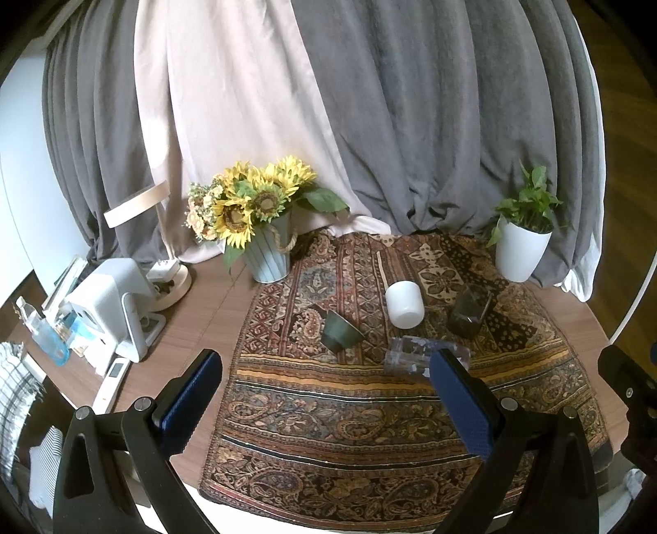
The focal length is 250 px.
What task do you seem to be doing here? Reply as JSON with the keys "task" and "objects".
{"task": "handling or arranging cups", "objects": ["white cup", "dark green cup", "dark glass cup", "clear cup"]}
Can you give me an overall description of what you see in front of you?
A patterned rug lies on a wooden surface, with several cups on it, some tipped over. Behind it are a vase of flowers and a potted plant, set against draped grey and pale pink fabric. A lamp, a white appliance and a bottle are on the left.
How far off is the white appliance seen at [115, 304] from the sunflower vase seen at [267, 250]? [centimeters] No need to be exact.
Just about 34 centimeters.
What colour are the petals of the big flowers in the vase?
Yellow
